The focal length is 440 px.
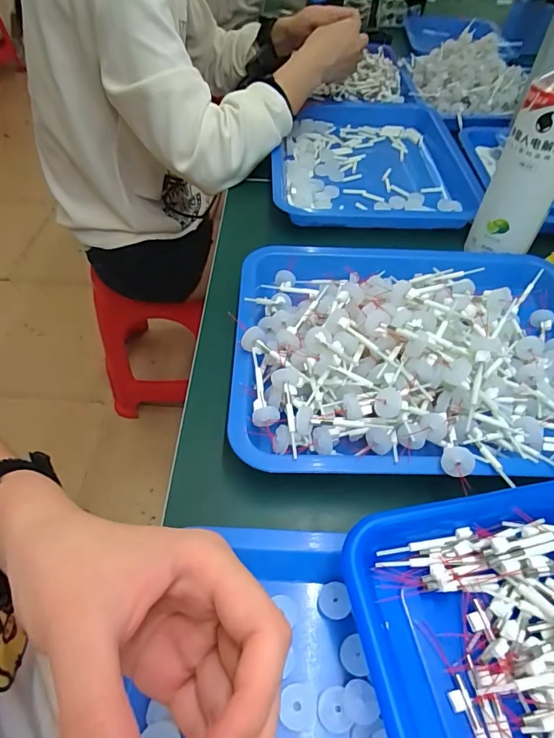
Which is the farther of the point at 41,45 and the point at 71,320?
the point at 71,320

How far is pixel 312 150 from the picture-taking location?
0.673m

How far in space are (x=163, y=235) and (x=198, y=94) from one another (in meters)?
0.296

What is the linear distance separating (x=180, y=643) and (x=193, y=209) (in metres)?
0.876

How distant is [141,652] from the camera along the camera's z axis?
0.553 ft

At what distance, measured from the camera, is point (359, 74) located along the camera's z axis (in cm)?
84.6

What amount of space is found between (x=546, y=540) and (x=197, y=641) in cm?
20.9

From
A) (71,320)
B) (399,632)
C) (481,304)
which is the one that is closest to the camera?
(399,632)

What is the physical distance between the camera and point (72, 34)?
0.567 meters

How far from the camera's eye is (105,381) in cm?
133.9

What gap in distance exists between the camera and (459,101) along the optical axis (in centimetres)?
75.1

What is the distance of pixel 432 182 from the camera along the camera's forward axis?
65.0 cm

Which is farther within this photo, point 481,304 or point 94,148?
point 94,148

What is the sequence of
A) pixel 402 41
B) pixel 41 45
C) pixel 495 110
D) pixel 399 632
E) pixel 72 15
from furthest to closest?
1. pixel 402 41
2. pixel 495 110
3. pixel 41 45
4. pixel 72 15
5. pixel 399 632

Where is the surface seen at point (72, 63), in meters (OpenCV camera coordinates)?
(-0.263, -0.393, 0.601)

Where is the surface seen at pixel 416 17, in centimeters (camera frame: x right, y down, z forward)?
(36.6, -91.8, 120.7)

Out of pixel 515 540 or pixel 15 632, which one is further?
pixel 15 632

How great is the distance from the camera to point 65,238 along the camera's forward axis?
1757mm

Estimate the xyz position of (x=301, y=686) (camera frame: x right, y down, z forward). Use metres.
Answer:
(0.014, 0.180, 0.242)

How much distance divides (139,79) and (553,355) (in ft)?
1.774

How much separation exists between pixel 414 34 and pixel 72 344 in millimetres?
1283

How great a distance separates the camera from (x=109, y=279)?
0.903 meters

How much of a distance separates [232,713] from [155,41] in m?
0.633
